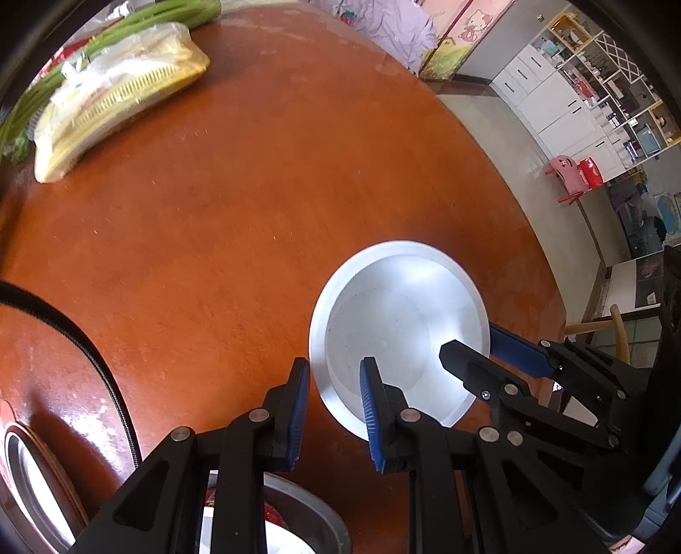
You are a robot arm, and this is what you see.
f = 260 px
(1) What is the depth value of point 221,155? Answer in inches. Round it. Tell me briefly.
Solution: Point 221,155 sits 7 inches from the camera.
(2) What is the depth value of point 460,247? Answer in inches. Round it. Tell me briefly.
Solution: Point 460,247 sits 8 inches from the camera.
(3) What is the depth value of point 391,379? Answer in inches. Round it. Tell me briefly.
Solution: Point 391,379 sits 6 inches from the camera.
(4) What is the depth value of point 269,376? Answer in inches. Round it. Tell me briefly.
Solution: Point 269,376 sits 6 inches from the camera.
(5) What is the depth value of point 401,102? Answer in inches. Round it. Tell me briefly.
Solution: Point 401,102 sits 9 inches from the camera.
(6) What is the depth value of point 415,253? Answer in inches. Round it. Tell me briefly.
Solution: Point 415,253 sits 5 inches from the camera.
